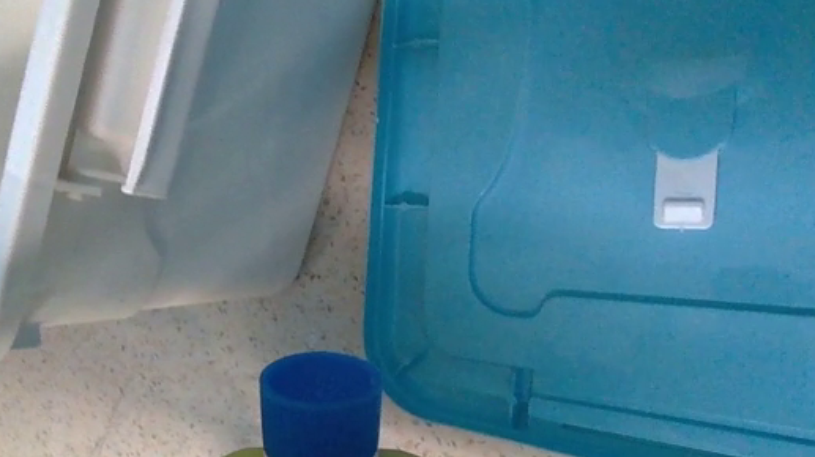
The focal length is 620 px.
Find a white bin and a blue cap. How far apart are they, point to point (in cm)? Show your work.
White bin: at (81, 74), depth ≈ 16.5 cm
Blue cap: at (319, 394), depth ≈ 7.5 cm
Offset in the image plane ≈ 9.1 cm
Depth offset = 16.5 - 7.5 = 9.0 cm
Distance = √(offset in the image plane² + depth offset²) = √(9.1² + 9.0²) = 12.8 cm
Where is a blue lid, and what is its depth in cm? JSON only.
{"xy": [591, 281], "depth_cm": 23.5}
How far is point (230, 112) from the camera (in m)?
0.231
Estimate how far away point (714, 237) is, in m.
0.212
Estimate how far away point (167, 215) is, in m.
0.222
